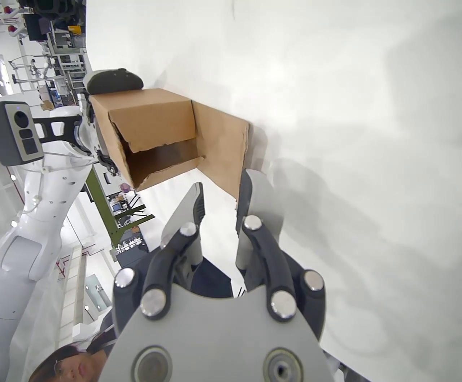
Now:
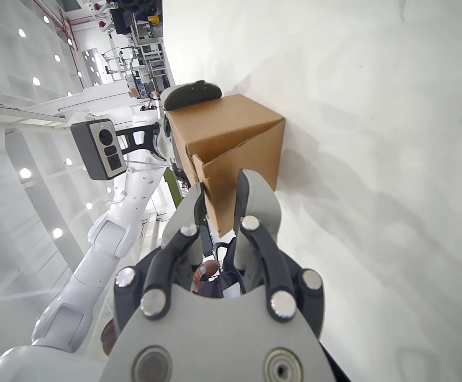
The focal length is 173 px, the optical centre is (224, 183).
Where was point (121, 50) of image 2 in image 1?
[33, 58]
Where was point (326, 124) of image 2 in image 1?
[212, 94]
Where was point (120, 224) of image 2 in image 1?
[33, 239]
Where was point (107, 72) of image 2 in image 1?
[14, 81]
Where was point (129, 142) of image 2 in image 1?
[46, 132]
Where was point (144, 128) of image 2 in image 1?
[63, 119]
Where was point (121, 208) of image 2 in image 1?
[35, 218]
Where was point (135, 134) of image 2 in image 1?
[53, 124]
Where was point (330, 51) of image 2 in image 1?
[206, 45]
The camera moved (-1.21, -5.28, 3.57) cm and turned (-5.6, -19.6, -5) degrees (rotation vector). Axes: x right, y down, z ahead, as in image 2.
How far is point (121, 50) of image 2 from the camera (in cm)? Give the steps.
Same point in image 1: (33, 58)
Lens distortion: too large to triangulate
Estimated depth ~ 449.0 cm
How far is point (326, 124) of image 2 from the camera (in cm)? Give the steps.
Same point in image 1: (212, 94)
Lens distortion: too large to triangulate
Estimated depth ~ 9.1 cm
